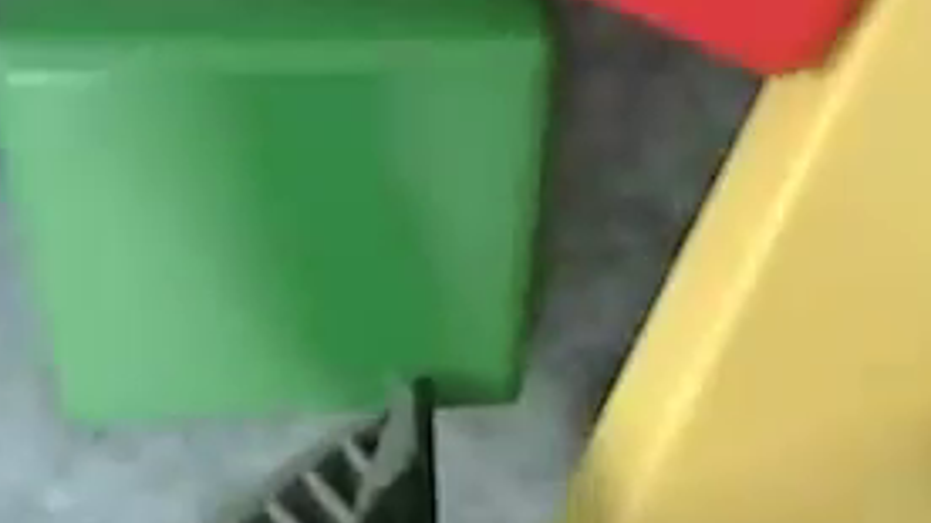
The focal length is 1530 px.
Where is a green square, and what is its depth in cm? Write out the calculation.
Location: (274, 190)
Edges: (16, 206), (539, 200)
Apparent span = √((539 − 16)² + (206 − 200)²) = 523 px
Real span ≈ 3.5 cm
Depth = focal length × real span / apparent span = 1530 × 3.5 / 523 = 10.2 cm
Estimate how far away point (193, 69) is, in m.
0.098
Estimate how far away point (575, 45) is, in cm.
10.6
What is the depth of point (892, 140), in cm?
10.2
